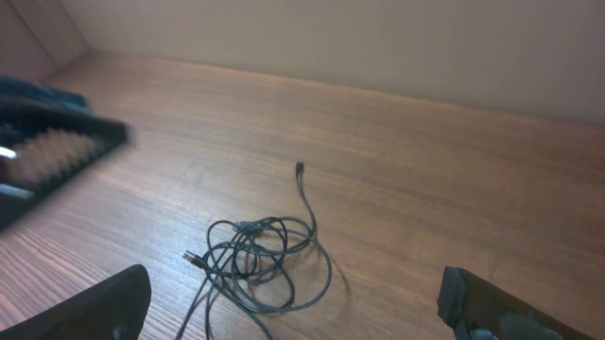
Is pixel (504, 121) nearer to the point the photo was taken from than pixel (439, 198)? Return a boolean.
False
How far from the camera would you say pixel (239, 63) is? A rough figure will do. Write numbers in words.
Seven hundred thirty-eight millimetres.
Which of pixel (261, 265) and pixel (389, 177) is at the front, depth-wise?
Pixel (261, 265).
